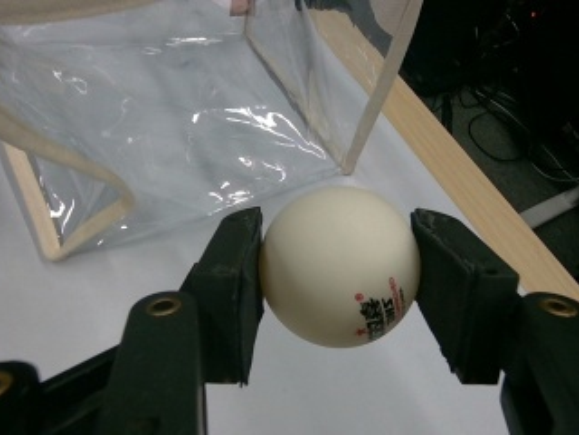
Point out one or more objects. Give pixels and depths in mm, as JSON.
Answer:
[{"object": "white ball", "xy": [339, 265], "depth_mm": 69}]

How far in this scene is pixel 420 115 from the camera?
47.4 centimetres

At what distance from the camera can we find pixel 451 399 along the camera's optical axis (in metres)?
0.272

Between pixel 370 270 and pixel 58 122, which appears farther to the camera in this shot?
pixel 58 122

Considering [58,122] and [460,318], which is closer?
[460,318]

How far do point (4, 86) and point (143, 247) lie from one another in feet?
0.586

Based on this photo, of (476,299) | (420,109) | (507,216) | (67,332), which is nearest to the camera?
(476,299)

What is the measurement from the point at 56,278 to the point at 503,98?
1952mm

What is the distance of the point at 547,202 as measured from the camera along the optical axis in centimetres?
140.2

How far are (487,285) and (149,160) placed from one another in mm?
293

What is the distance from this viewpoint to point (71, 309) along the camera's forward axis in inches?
9.52

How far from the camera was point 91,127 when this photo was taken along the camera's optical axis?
1.040 ft

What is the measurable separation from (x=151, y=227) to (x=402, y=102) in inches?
13.35

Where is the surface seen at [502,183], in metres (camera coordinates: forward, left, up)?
(1.426, -0.792, 0.124)

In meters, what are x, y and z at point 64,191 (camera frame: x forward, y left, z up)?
(0.280, 0.157, 0.018)

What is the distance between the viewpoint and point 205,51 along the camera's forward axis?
40.3 centimetres

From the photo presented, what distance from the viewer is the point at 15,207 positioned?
26.6cm

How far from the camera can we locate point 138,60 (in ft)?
1.214
